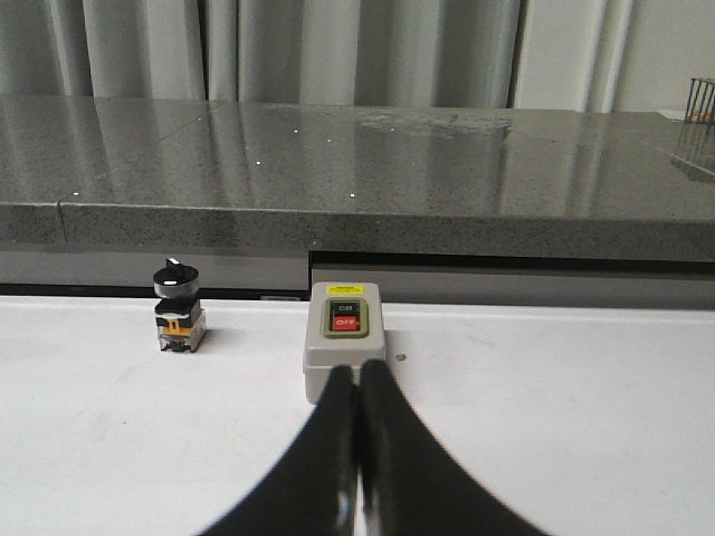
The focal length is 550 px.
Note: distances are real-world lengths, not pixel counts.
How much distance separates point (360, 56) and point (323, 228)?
73.2 centimetres

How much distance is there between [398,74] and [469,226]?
2.511 ft

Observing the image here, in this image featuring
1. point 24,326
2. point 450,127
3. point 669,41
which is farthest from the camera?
point 669,41

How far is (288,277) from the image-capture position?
0.52 metres

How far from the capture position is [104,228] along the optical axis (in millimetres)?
494

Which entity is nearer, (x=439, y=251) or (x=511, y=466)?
(x=511, y=466)

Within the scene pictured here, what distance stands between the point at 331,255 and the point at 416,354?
124mm

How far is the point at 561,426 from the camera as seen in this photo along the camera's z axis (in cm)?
36.9

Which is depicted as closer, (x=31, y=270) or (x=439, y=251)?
(x=439, y=251)

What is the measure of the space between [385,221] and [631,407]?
0.778 ft

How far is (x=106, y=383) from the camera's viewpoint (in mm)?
412

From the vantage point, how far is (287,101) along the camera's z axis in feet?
3.80

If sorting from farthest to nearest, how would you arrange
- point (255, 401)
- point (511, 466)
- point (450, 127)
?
1. point (450, 127)
2. point (255, 401)
3. point (511, 466)

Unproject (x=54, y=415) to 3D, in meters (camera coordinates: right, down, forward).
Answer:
(-0.211, 0.109, 0.378)

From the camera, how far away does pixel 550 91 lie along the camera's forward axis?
1.07 meters

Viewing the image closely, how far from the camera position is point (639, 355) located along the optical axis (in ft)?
1.47

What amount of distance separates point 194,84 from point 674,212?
2.939 ft

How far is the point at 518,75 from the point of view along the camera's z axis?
1.07 m

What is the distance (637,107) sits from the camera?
1.06 m

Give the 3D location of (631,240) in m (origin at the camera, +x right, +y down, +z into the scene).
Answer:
(0.235, -0.014, 0.481)

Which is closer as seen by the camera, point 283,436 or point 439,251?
point 283,436

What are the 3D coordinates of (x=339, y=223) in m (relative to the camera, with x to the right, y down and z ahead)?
(-0.020, -0.029, 0.487)

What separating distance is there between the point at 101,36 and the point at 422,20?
62.1cm
